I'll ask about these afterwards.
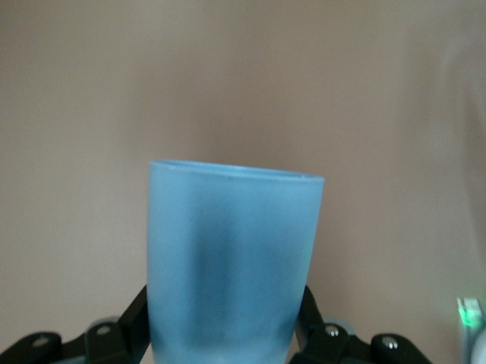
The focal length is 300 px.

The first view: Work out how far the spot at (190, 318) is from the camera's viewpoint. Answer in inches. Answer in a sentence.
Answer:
It's about 4.4 inches away.
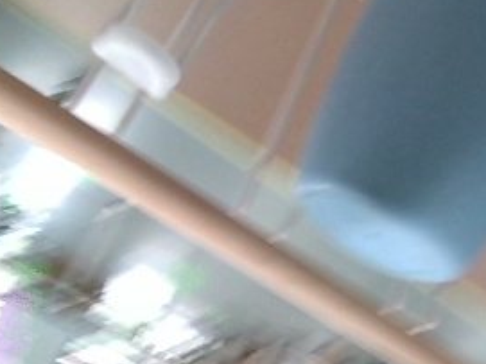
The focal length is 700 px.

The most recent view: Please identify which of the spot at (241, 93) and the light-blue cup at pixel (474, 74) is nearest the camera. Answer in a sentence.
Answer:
It's the light-blue cup at pixel (474, 74).
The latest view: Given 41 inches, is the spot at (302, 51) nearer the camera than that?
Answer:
yes
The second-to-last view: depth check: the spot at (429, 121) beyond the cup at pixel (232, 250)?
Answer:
yes
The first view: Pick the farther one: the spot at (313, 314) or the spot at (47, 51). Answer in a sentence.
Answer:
The spot at (47, 51) is the farther one.
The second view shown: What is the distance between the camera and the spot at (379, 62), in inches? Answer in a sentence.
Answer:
The spot at (379, 62) sits about 8.4 inches away.
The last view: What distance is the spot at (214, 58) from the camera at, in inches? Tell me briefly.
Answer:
Looks like 20.1 inches.
